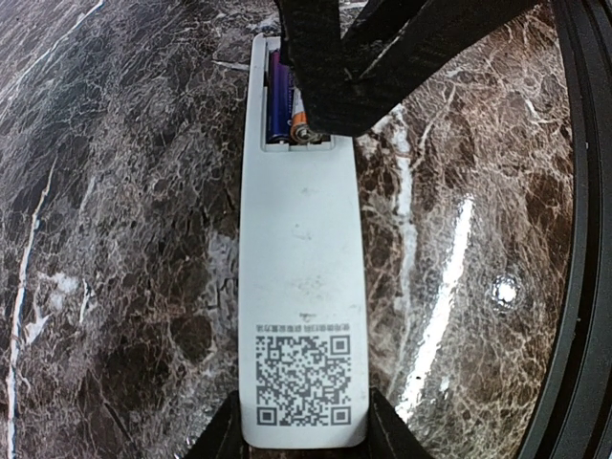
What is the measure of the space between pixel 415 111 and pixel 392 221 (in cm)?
5.2

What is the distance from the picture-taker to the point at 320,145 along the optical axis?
0.331 feet

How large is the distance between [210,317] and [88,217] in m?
0.073

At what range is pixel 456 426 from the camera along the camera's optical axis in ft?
0.295

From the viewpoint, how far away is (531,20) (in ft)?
0.477

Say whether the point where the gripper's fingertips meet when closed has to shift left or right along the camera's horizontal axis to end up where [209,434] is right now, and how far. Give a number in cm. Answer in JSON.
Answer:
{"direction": "left", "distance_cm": 2.4}

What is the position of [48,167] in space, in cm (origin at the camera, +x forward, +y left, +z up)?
(13.6, 13.1, 3.3)

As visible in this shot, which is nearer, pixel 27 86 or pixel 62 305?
pixel 62 305

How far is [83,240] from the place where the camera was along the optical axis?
12.1cm

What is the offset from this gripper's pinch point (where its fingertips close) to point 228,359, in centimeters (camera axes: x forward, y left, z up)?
(1.1, 2.6, 1.1)

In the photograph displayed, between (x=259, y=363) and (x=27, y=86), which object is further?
(x=27, y=86)

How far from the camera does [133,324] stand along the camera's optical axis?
109mm

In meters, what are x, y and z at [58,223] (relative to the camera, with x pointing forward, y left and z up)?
(0.125, 0.111, 0.003)

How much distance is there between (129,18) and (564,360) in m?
0.300

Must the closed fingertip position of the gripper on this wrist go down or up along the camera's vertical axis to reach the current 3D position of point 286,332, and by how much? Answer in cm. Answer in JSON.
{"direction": "up", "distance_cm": 2.7}

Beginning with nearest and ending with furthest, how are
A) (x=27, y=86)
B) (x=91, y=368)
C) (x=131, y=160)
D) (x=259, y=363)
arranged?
(x=259, y=363)
(x=91, y=368)
(x=131, y=160)
(x=27, y=86)

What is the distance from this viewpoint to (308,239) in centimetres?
9.1

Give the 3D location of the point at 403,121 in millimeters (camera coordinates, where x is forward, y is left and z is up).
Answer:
(126, -43, 45)

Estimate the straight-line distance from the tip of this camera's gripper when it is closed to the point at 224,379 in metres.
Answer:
0.029

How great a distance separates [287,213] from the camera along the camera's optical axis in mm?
94

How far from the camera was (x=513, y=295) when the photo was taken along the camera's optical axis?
101mm

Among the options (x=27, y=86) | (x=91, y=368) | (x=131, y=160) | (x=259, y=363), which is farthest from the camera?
(x=27, y=86)

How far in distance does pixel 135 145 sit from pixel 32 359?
11.0 centimetres

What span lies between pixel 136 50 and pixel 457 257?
0.195m

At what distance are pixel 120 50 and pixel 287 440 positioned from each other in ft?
0.693

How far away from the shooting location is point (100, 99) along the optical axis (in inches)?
5.72
